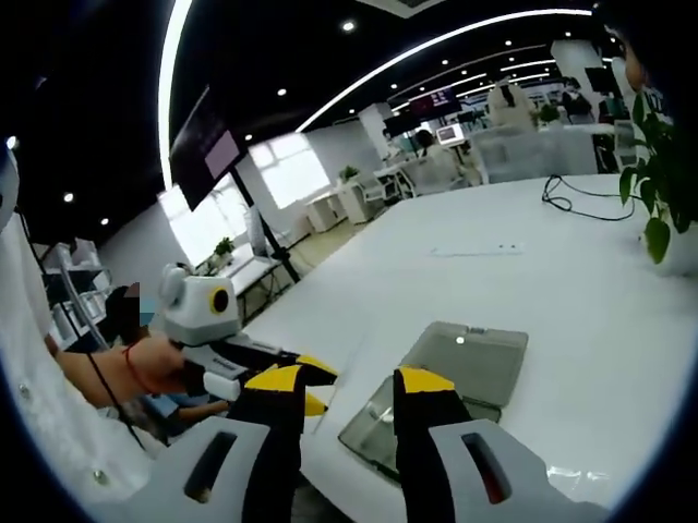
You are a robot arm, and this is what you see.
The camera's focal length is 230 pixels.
Using depth, how far is point 408,132 from the box @ 481,360? Use a full sentence.
Answer: Point 408,132 and the box @ 481,360 sit about 3.969 m from each other.
I'd like the distance from the camera to the box @ 481,360. Use a full sentence.
Answer: The camera depth at the box @ 481,360 is 0.254 m.
Out of point 508,409 and point 408,132, which one is the farther away? Use a full sentence.
Answer: Out of point 508,409 and point 408,132, the one further from the camera is point 408,132.
Report the point-to-point distance between point 394,254 and point 508,409. Use a full sentence.
Answer: As the crow flies, point 394,254 to point 508,409 is 0.576 m.
Tell me the distance between the camera and point 296,243. Use a full sentence.
Answer: Point 296,243 is at a depth of 5.382 m.
Are the camera and point 394,254 separated by more than 0.3 m?
Answer: Yes
Is point 522,403 in excess of 0.1 m from the lens?
Answer: Yes
i need the depth for point 325,144
Use a full sentence.
Answer: The distance between the lens and point 325,144 is 5.681 m.
